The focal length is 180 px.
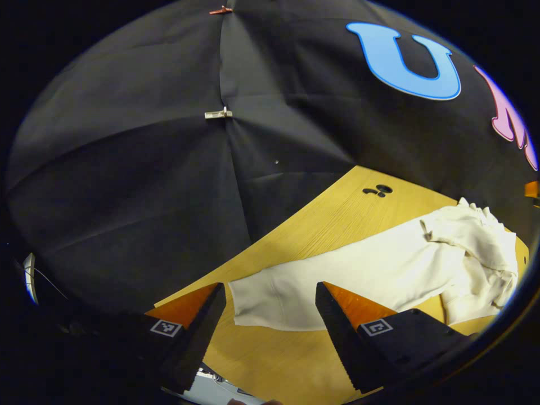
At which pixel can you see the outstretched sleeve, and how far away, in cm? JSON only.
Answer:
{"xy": [305, 287], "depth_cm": 24.1}

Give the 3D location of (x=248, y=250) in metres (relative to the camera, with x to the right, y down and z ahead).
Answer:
(-0.042, 0.106, 0.336)

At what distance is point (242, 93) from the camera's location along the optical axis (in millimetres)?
513

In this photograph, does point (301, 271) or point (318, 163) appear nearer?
point (301, 271)

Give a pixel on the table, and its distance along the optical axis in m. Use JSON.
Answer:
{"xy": [338, 219], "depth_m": 0.387}

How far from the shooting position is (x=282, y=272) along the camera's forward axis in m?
0.27

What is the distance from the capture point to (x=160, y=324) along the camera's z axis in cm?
6.1

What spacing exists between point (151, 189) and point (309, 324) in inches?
20.83

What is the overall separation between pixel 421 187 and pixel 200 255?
0.85 metres

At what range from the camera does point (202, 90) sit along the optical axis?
17.37 inches

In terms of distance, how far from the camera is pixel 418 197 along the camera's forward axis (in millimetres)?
415

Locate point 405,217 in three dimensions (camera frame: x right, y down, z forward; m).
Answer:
(0.338, 0.040, 0.354)

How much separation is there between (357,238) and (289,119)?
487mm

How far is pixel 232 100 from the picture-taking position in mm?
520

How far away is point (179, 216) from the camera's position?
0.53 metres

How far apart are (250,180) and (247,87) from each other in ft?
1.28

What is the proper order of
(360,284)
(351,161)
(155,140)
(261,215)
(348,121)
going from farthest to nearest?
(261,215) > (351,161) > (348,121) > (155,140) > (360,284)

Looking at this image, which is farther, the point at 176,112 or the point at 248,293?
the point at 176,112

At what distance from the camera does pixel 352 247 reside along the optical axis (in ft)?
0.98
